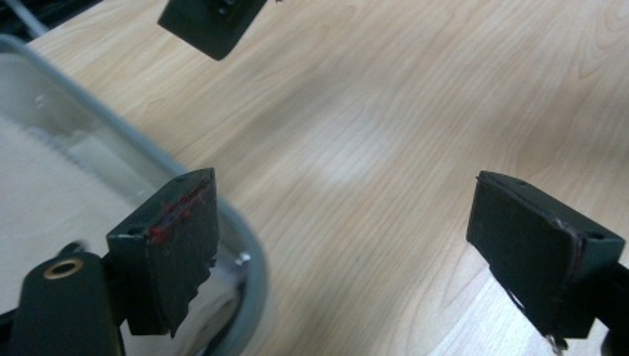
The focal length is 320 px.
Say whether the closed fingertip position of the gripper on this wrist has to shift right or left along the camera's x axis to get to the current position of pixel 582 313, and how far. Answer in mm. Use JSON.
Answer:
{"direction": "right", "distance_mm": 47}

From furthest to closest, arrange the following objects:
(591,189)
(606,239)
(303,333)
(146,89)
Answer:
1. (146,89)
2. (591,189)
3. (303,333)
4. (606,239)

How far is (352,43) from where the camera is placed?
0.314 m

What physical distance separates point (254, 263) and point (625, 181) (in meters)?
0.262

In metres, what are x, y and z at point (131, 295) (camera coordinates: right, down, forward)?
(-0.038, 0.024, 0.066)

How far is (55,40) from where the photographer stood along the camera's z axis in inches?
13.81

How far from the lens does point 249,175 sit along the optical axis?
24.7 centimetres

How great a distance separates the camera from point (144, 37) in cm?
34.2

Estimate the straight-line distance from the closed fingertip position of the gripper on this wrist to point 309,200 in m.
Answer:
0.121

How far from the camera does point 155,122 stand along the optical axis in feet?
0.921

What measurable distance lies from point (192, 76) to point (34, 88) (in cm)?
11.9

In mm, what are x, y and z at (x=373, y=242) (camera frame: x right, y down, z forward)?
(39, 43, 215)

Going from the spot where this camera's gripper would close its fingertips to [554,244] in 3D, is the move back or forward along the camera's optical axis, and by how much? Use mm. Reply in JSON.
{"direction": "back", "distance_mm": 45}

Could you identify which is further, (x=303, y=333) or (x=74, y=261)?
(x=303, y=333)

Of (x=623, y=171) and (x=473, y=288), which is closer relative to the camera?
(x=473, y=288)

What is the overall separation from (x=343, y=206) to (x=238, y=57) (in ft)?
0.623

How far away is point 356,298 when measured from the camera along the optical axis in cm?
19.8

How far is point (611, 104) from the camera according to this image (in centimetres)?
25.6

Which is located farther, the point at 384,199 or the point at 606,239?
the point at 384,199

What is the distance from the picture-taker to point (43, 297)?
55 mm

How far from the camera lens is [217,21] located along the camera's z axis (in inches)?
4.13

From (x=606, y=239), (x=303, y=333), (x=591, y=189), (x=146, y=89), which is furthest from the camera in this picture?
(x=146, y=89)

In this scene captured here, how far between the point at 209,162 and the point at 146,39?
0.187 meters

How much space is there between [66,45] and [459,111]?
1.336 feet

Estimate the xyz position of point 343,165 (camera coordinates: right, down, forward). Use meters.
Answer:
(0.022, -0.010, 0.246)

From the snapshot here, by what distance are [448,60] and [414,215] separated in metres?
0.162

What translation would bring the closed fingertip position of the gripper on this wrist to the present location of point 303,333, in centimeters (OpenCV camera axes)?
(-1.6, 8.4, 7.7)
